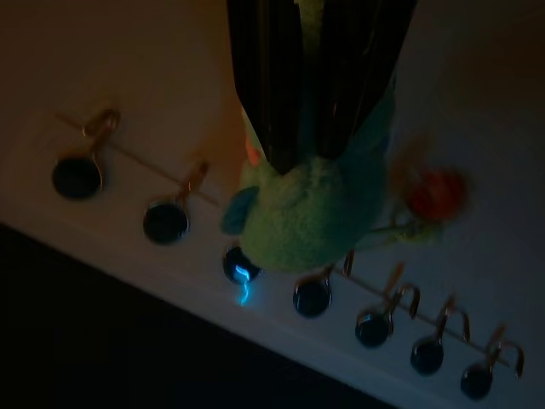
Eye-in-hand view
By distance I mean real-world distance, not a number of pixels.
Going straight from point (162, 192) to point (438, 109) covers 13.4cm.
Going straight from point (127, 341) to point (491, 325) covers 19.5cm.
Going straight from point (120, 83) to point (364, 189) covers 10.9cm.
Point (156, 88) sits 14.2cm from the camera.
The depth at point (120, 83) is 14.0cm.
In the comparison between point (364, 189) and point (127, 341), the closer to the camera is point (364, 189).
